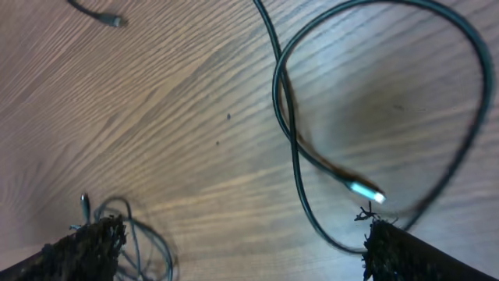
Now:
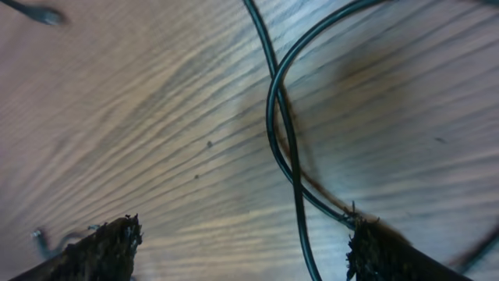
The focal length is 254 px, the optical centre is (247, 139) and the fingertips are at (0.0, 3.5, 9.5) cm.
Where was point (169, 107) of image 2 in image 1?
[199, 87]
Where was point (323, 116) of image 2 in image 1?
[314, 91]
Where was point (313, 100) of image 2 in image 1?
[306, 78]
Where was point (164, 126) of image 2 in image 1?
[195, 102]
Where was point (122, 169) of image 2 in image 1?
[158, 139]
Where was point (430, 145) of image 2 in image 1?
[391, 111]
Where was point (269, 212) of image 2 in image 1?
[273, 171]
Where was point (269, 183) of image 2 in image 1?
[274, 146]
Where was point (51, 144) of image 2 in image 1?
[103, 120]
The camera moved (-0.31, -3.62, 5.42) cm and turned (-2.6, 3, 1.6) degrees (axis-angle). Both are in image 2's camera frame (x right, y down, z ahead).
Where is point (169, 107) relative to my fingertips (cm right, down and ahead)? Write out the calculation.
In image 1: (199, 87)
Lens distortion: small
Corrected for the turn = (199, 87) rotated by (2.6, -3, -1.6) degrees = (183, 76)
Parallax in y = 76 - 107 = -31 px
Pixels from centre = 76 - 139 = -63 px
Depth = (focal length · move down - pixels from centre · move ahead) / parallax = (254 · (-3.62) - (-63) · 5.42) / (-31) = (-919.48 - (-341.46)) / (-31) = -578.02 / (-31) = 18.6 cm
Right of the camera = (x - centre x) · depth / focal length = (169 - 247) · 18.6 / 254 = -5.7 cm
Down from the camera = (y - centre y) · depth / focal length = (107 - 139) · 18.6 / 254 = -2.3 cm
From the fingertips = (right, down, depth) - fingertips = (-5.7, -2.3, 18.6) - (0.0, 3.5, 9.5) = (-5.7, -5.8, 9.1) cm
Between the fingers? no
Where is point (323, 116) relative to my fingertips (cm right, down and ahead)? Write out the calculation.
In image 1: (314, 91)
Lens distortion: small
Corrected for the turn = (314, 91) rotated by (2.6, -3, -1.6) degrees = (299, 78)
Parallax in y = 78 - 116 = -38 px
Pixels from centre = 78 - 139 = -61 px
Depth = (focal length · move down - pixels from centre · move ahead) / parallax = (254 · (-3.62) - (-61) · 5.42) / (-38) = (-919.48 - (-330.62)) / (-38) = -588.86 / (-38) = 15.5 cm
Right of the camera = (x - centre x) · depth / focal length = (323 - 247) · 15.5 / 254 = 4.6 cm
Down from the camera = (y - centre y) · depth / focal length = (116 - 139) · 15.5 / 254 = -1.4 cm
From the fingertips = (right, down, depth) - fingertips = (4.6, -1.4, 15.5) - (0.0, 3.5, 9.5) = (4.6, -4.9, 6.0) cm
Between the fingers? no
